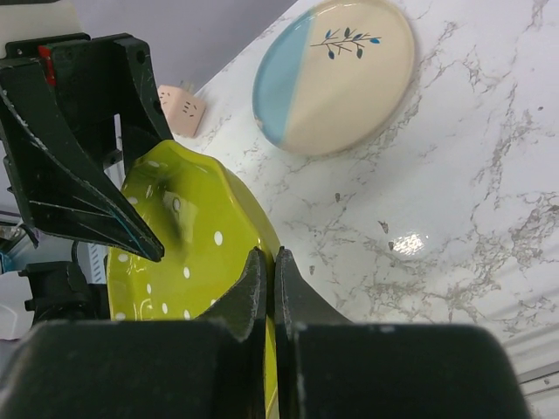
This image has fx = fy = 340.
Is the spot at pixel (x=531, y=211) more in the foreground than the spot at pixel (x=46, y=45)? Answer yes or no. No
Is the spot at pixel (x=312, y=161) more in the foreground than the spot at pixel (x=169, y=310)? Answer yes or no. No
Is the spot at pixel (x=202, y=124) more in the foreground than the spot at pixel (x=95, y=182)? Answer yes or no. No
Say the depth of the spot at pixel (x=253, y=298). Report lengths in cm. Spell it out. Nine centimetres
